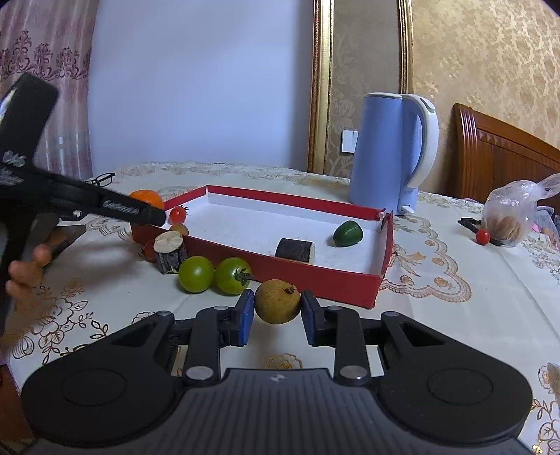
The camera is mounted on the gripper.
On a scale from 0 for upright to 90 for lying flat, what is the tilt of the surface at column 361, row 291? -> 1°
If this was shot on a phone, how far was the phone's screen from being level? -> 67°
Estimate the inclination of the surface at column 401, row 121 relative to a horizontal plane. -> 85°
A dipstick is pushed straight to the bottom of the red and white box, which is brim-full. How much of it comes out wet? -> 1.3 in
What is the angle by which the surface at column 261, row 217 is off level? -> 2°
